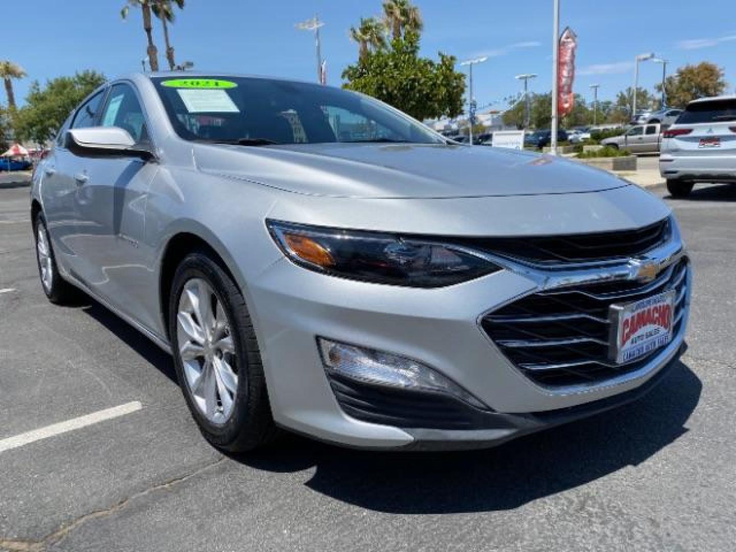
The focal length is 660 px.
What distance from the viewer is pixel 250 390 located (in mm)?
2311

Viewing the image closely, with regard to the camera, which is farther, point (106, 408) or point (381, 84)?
point (381, 84)

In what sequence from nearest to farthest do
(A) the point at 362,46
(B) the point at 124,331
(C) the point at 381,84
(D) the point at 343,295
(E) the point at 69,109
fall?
(D) the point at 343,295 → (B) the point at 124,331 → (C) the point at 381,84 → (A) the point at 362,46 → (E) the point at 69,109

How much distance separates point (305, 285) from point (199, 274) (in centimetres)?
65

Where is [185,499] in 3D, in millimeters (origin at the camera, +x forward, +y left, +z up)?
(2383, 658, -805)

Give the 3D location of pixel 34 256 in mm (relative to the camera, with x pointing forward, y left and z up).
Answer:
(7930, 4006, 230)

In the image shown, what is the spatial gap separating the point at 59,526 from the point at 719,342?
3577 mm

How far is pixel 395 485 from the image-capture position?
244 cm

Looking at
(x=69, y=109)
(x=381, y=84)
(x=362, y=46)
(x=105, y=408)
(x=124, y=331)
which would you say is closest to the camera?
(x=105, y=408)

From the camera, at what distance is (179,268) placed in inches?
105

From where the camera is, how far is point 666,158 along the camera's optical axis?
441 inches

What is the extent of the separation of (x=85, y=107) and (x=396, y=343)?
3689 millimetres

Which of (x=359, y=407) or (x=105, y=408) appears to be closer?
(x=359, y=407)

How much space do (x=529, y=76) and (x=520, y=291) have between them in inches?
2422

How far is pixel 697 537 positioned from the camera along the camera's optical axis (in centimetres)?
207

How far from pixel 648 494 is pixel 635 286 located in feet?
2.42

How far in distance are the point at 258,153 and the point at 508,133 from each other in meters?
14.8

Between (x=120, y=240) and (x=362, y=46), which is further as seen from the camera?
(x=362, y=46)

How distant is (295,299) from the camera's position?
6.81 feet

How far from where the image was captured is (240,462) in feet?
8.59

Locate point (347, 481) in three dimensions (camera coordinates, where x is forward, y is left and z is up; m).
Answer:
(2.48, 0.08, -0.77)

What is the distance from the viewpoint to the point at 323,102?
3.71m

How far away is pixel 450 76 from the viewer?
25.8 meters
